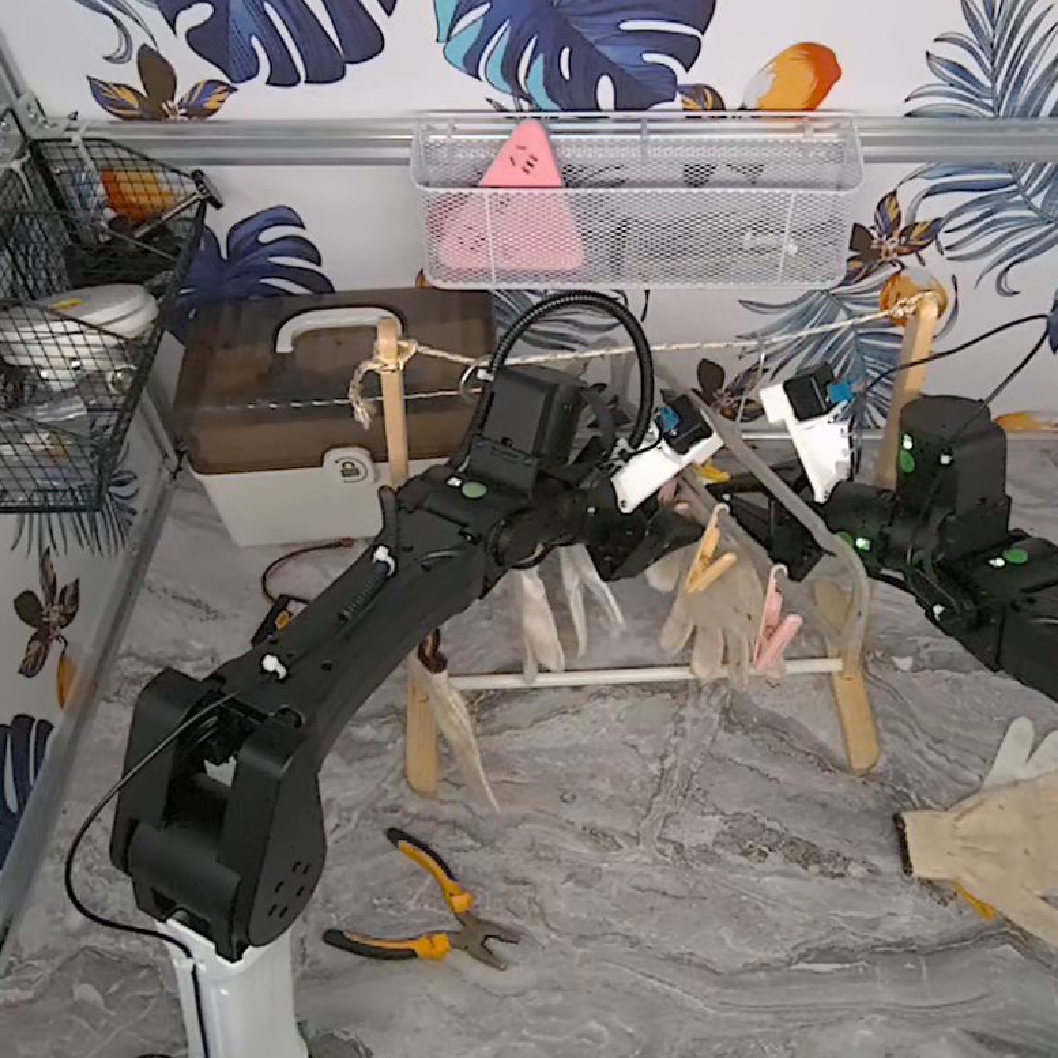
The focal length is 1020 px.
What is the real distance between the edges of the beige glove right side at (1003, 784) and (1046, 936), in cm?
13.1
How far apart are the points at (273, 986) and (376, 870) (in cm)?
30.6
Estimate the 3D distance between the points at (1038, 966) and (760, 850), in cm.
24.6
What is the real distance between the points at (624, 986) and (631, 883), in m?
0.086
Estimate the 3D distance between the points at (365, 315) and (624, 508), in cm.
44.6
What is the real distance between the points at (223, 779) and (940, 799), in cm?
67.3
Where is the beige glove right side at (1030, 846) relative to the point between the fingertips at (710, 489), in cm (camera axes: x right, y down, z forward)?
29.5, 31.1, 9.6
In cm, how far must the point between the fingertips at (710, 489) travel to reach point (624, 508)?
8.5
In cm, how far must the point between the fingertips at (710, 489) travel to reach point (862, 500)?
13.2
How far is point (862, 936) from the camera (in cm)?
86.9
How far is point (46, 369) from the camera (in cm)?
84.7
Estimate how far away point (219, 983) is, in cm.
55.1
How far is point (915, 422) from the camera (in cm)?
65.6
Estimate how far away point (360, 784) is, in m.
0.956
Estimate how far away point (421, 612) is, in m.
0.595
